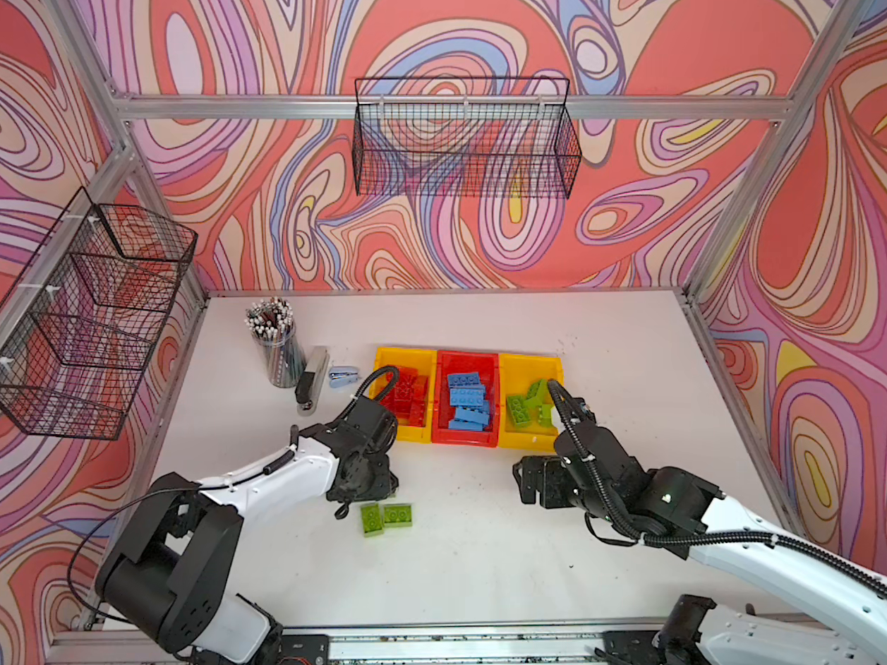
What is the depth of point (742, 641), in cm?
59.1
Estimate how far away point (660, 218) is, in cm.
114.7
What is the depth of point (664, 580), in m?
0.835
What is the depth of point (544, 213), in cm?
113.6
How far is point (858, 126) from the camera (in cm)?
81.6
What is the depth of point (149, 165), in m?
1.016
